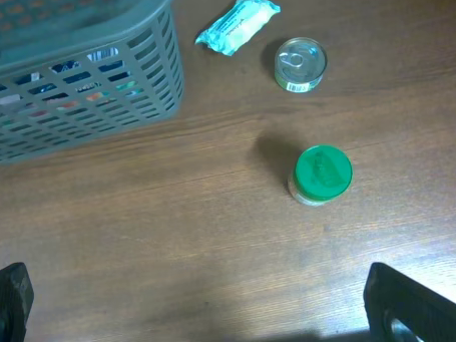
Operator: From this vantage point, how far off is the basket located at x=32, y=66? Measure in m. Return JSON.
Robot: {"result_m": 0.247}
Operator: Quick one: in the hand's frame, is the basket located at x=32, y=66 up or down from the tool line, and how far? Measure in m. Return JSON. Count up as positive.
Robot: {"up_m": 0.034}
Operator: what's the side-to-side gap from the fingers to the basket located at x=32, y=66
Measure in m. Return JSON. Count left as positive.
Robot: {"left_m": 0.128}
Operator: what's the forward distance to the green-lidded jar located at x=321, y=176 from the fingertips along the gripper's axis
Measure in m. Return JSON.
Robot: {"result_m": 0.272}
Operator: Please say if the green-lidded jar located at x=321, y=176 is on the left or right of the tool. Return JSON.
Robot: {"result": "right"}
